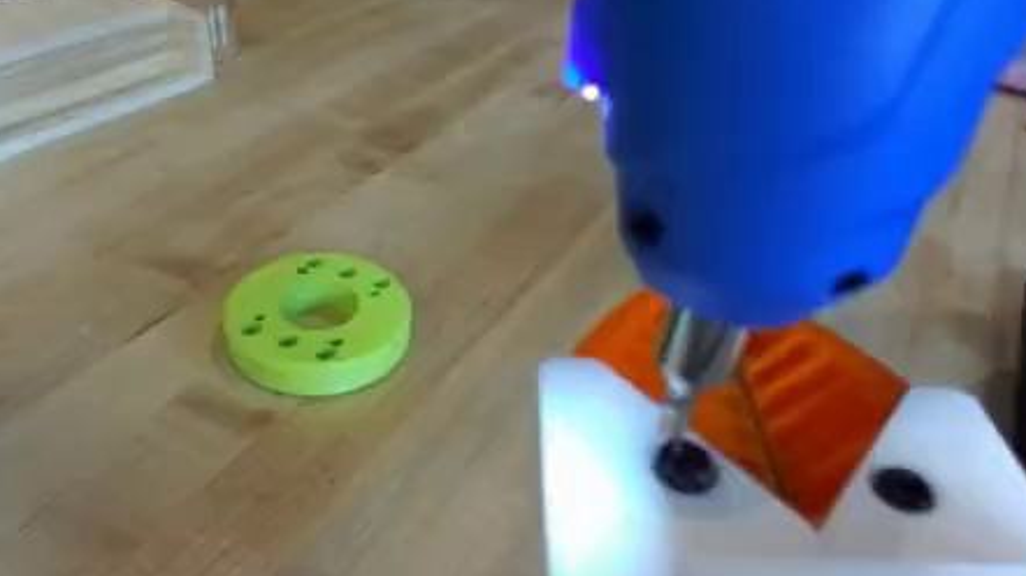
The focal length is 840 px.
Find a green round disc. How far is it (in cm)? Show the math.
Location: (319, 312)
Endpoints: (224, 325), (409, 325)
Size in the image = 409 - 224 = 185 px
True size ≈ 8.6 cm
Depth = focal length × true size / size in the image = 840 × 8.6 / 185 = 39.0 cm
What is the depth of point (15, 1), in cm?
59.1
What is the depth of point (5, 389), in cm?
37.4
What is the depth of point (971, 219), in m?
0.57
